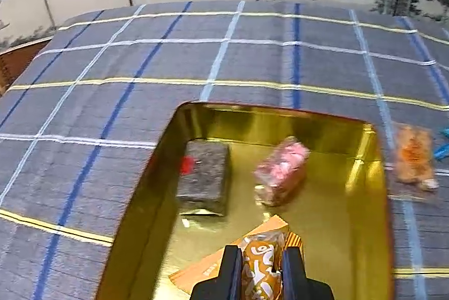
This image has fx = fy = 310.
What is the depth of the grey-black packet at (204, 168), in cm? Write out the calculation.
Actual size ≈ 6.5 cm
Edge pixels: (199, 216), (208, 140)
Size in pixels = √((208 - 199)² + (216 - 140)²) = 77 px
Distance = focal length · actual size / size in pixels = 310 · 6.5 / 77 = 26.2 cm
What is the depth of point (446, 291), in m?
0.210
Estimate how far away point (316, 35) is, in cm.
44.6
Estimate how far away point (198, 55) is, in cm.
40.4
